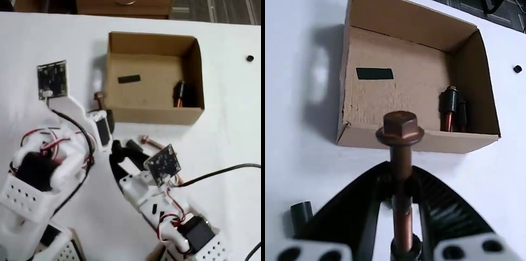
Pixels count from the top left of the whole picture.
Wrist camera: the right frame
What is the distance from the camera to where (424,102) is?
1.172 feet

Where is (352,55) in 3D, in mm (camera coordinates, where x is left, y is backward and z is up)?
(59, -343, 103)

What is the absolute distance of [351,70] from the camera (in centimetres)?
33.4

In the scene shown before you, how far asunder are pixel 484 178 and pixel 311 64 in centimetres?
28.0

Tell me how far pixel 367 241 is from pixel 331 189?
19.3 cm

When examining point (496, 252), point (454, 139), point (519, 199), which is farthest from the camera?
point (519, 199)

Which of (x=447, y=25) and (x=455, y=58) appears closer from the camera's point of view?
(x=447, y=25)

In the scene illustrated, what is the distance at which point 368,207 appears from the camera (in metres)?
0.10

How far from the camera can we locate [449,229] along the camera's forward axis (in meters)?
0.08

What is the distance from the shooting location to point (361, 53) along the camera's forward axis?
0.35 meters

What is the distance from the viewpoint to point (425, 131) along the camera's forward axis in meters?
0.26

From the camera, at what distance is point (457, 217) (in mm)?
89

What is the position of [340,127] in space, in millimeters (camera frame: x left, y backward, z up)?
(55, -251, 3)

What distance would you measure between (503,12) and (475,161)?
7.510 feet

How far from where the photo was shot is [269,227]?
238mm

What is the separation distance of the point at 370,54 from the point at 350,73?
0.155 ft

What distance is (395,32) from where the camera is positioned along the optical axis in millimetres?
370

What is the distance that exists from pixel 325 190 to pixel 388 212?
0.07 meters

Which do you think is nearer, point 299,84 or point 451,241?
point 451,241

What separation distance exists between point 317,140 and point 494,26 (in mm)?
426

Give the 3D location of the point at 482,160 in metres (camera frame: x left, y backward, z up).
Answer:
(-0.129, -0.356, -0.044)

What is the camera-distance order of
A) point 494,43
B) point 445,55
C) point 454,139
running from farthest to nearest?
point 494,43, point 445,55, point 454,139

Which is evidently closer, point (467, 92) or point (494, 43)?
point (467, 92)
